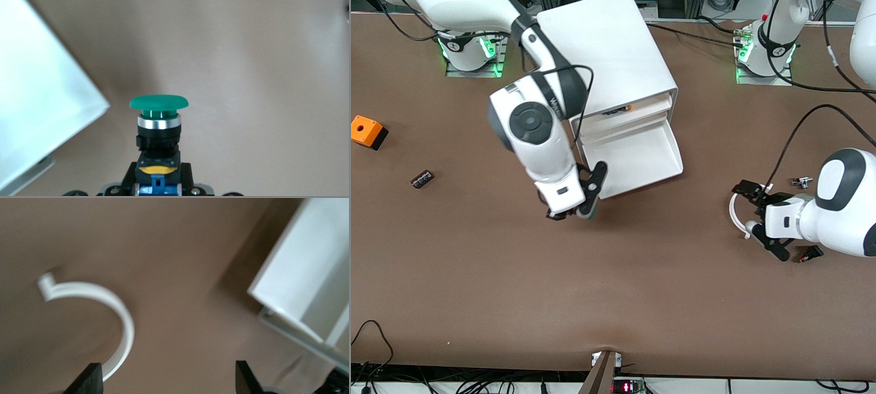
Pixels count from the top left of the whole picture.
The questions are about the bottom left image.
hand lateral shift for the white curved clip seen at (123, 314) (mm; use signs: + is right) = -80
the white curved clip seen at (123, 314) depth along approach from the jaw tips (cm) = 16.9
